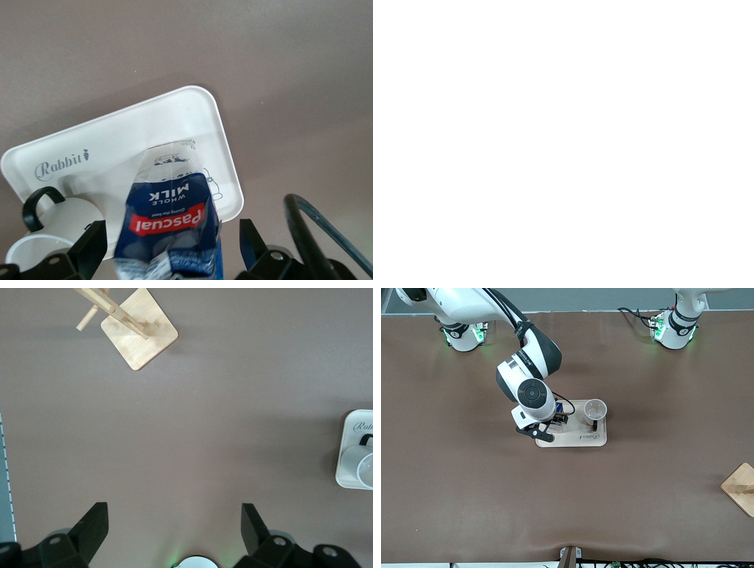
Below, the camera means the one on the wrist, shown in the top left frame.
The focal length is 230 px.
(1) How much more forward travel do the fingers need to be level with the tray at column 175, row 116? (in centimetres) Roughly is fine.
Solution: 15 cm
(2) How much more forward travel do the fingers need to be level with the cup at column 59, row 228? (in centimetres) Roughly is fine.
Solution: 10 cm
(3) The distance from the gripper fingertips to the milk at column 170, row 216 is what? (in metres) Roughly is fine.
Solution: 0.01 m
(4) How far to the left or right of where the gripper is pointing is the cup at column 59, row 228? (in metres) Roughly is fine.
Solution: 0.14 m to the left
